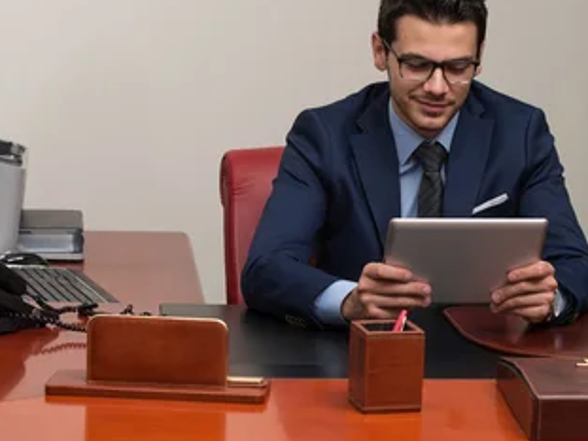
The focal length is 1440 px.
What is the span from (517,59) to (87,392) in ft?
8.32

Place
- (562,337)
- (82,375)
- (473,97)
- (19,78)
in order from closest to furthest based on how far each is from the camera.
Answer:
(82,375), (562,337), (473,97), (19,78)

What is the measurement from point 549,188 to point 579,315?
1.38 feet

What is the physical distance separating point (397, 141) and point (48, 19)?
1.32 metres

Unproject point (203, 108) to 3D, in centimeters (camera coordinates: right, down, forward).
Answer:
(-25, -31, 398)

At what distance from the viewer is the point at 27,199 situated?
3.89 m

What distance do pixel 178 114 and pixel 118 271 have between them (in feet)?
3.12

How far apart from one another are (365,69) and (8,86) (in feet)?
3.20

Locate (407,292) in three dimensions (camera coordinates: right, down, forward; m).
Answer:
(0.19, 0.12, 2.35)

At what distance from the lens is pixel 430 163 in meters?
2.88

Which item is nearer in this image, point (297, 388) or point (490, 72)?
point (297, 388)

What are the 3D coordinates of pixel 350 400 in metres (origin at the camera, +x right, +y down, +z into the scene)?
(0.07, 0.24, 1.88)

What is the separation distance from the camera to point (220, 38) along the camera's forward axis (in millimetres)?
3954

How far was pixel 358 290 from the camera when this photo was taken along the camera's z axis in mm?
2378

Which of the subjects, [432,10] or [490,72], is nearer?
[432,10]

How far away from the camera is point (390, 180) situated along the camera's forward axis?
286cm

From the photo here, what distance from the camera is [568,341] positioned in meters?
2.33

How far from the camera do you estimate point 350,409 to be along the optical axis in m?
1.86

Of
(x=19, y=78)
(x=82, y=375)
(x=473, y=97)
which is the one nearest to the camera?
(x=82, y=375)

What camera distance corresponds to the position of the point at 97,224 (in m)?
3.97

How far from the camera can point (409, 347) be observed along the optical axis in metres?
1.83

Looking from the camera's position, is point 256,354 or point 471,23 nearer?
point 256,354

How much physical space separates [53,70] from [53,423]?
220 centimetres
